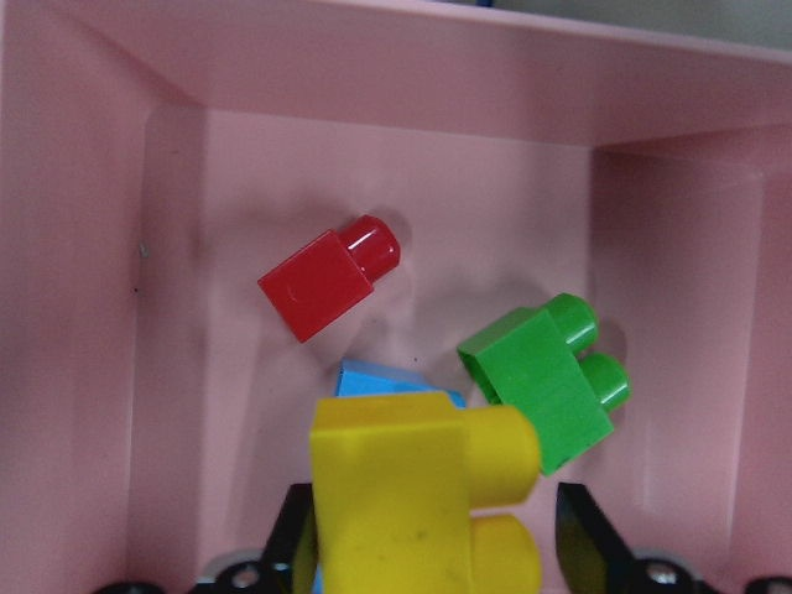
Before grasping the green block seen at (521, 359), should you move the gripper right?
Yes.
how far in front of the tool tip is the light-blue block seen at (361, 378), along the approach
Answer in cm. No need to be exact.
About 9 centimetres.
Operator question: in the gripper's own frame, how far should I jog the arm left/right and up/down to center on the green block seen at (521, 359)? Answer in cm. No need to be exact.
Right by 4 centimetres, up by 2 centimetres.
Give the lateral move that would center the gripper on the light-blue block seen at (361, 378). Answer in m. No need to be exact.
Left by 0.03 metres.
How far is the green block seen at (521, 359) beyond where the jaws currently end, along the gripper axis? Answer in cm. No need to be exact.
About 9 centimetres.
